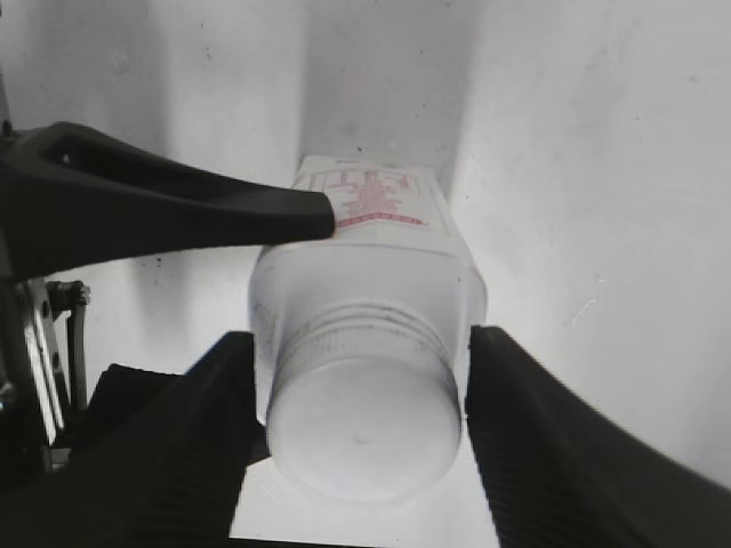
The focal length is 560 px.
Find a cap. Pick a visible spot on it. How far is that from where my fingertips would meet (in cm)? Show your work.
Where the fingertips would meet: pixel (362, 371), depth ≈ 12.1 cm
Cap: pixel (363, 428), depth ≈ 10.7 cm
Ahead = object depth − fingertip depth = 10.7 − 12.1 = -1.4 cm
Right of the fingertips ≈ 0.0 cm
Down from the fingertips ≈ 0.8 cm
Straight-line distance = √(ahead² + right² + down²) = √((-1.4)² + 0.0² + 0.8²) = 1.6 cm
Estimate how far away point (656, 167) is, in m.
0.203
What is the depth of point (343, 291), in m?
0.123
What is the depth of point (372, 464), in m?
0.110
